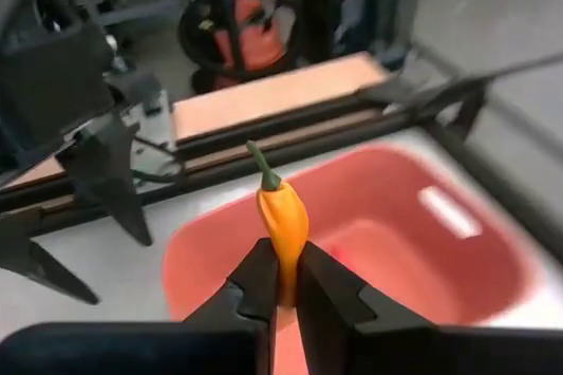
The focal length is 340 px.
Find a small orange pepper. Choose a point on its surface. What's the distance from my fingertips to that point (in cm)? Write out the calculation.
Where the fingertips would meet: at (286, 250), depth ≈ 10.9 cm
Small orange pepper: at (283, 216), depth ≈ 9.8 cm
Ahead = object depth - fingertip depth = 9.8 - 10.9 = -1.1 cm
Right of the fingertips ≈ -0.2 cm
Down from the fingertips ≈ -1.2 cm
Total distance = √(ahead² + right² + down²) = √((-1.1)² + (-0.2)² + (-1.2)²) = 1.6 cm
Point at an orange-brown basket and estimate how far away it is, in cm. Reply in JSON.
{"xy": [391, 243], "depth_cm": 29.8}
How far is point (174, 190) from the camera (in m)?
0.371
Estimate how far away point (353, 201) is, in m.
0.304
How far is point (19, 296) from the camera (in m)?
0.317
